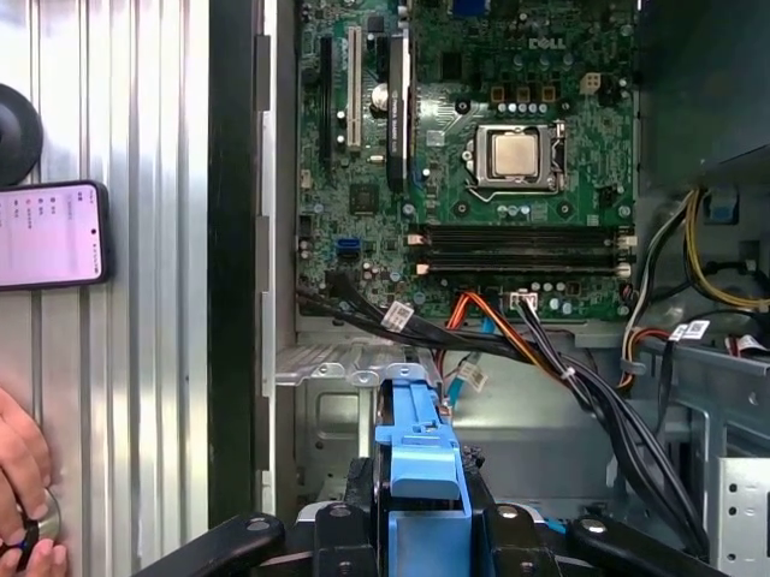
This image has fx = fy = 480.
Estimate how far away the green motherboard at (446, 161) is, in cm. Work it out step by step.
Physical size ≈ 24.3 cm
Edge pixels: (300, 161), (633, 161)
Size in pixels = 633 − 300 = 333 px
Depth = focal length × physical size ÷ size in pixels = 480 × 24.3 ÷ 333 = 35.0 cm
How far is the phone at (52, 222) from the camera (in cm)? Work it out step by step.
Physical size ≈ 7.8 cm
Edge pixels: (51, 184), (55, 286)
Size in pixels = √((55 − 51)² + (286 − 184)²) = 102 px
Depth = focal length × physical size ÷ size in pixels = 480 × 7.8 ÷ 102 = 36.7 cm
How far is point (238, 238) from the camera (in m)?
0.194
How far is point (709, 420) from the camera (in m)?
0.259
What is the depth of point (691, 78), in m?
0.291
